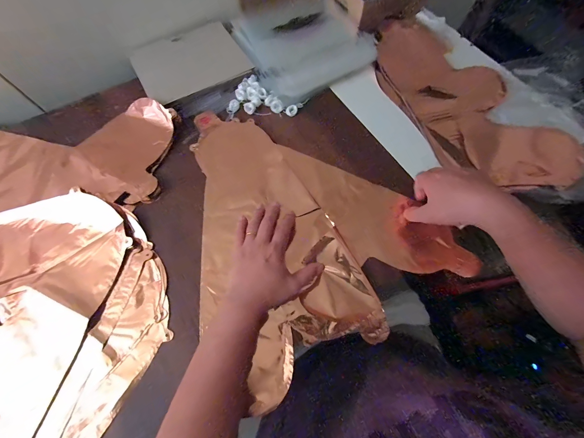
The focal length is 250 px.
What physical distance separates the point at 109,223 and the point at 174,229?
0.09 meters

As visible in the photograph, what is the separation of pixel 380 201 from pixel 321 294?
7.14 inches

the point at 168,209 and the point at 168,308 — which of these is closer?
the point at 168,308

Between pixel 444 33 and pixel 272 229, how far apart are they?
22.58 inches

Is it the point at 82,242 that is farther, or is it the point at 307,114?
the point at 307,114

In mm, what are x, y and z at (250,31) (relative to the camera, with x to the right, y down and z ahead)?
(-79, -362, 492)

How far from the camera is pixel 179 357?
321mm

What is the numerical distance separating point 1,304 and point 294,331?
0.39 m

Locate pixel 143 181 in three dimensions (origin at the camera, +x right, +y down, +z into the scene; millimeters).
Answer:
(-237, -61, 407)

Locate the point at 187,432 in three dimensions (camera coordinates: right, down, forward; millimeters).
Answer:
(-98, 201, 239)

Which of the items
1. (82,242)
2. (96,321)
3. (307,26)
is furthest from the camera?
(307,26)

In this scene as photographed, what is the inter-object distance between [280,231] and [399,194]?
209 millimetres

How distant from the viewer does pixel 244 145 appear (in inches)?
17.32

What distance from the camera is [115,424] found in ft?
0.97

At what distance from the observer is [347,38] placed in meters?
0.51

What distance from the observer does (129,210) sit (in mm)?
383

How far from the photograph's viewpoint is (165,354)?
32.2cm

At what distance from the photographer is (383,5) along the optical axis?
0.53 meters

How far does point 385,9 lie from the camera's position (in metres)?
0.53

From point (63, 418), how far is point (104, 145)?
1.286 feet

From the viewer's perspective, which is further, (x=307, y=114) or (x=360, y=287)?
(x=307, y=114)

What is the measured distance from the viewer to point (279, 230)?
1.183ft

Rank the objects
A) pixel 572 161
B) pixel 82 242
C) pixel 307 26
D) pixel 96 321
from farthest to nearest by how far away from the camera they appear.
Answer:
pixel 307 26, pixel 572 161, pixel 82 242, pixel 96 321
